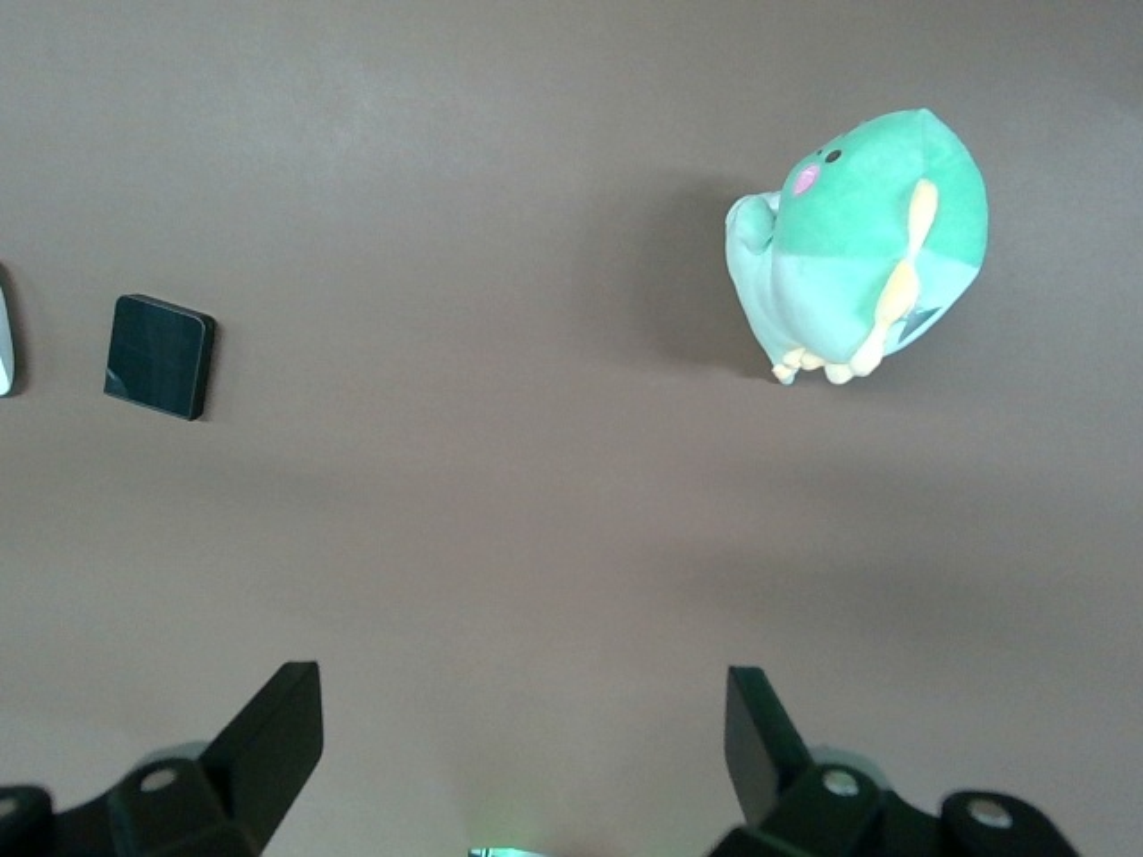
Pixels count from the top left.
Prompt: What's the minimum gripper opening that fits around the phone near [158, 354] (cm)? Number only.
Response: 7.7

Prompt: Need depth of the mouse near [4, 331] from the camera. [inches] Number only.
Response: 21.4

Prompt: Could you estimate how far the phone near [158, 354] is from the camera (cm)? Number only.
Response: 52.8

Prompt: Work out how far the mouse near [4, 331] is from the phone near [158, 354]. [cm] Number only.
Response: 13.3

